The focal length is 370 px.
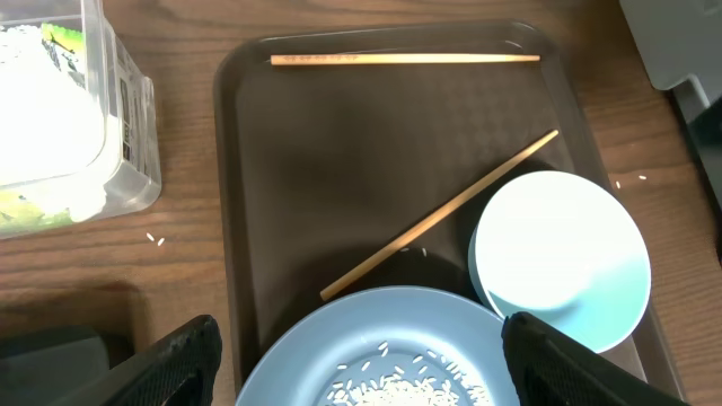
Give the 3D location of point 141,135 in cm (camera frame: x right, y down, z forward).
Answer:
(-15.0, -4.6, 24.5)

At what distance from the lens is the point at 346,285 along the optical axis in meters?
0.264

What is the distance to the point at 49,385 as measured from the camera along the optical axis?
22.7 centimetres

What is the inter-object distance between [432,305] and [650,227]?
0.691 ft

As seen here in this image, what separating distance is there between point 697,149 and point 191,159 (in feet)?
1.422

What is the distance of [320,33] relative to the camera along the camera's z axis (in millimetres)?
324

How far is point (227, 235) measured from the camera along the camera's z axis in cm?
26.8

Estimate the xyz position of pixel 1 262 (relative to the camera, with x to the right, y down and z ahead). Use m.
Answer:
(-0.248, 0.040, 0.248)

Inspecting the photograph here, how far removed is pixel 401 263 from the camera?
27.4 centimetres

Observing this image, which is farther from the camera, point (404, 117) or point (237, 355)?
point (404, 117)

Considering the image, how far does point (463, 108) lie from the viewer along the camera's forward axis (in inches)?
12.41

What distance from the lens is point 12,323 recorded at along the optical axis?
0.239 m

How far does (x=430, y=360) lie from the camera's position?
251 mm

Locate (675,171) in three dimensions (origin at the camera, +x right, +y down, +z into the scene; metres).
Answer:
(0.276, -0.028, 0.321)

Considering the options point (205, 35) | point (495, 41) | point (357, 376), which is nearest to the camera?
point (357, 376)

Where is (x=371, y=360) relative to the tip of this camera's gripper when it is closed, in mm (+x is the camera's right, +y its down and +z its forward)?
(6, 72, 153)

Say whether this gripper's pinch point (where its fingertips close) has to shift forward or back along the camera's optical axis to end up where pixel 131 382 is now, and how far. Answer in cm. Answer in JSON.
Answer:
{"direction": "back", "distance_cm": 3.4}

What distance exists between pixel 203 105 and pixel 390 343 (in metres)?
0.233

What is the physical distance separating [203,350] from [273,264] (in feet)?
0.595

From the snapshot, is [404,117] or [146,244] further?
[404,117]

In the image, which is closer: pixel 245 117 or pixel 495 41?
pixel 245 117

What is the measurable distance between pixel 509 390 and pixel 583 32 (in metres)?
0.335

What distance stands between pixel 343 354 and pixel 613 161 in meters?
0.279

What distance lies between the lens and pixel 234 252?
26.5cm

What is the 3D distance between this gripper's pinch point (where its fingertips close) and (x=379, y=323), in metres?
0.159

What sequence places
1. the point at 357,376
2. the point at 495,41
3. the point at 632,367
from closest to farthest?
the point at 357,376 → the point at 632,367 → the point at 495,41

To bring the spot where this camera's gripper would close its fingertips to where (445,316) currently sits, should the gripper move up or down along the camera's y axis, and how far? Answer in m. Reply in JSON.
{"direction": "down", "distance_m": 0.041}
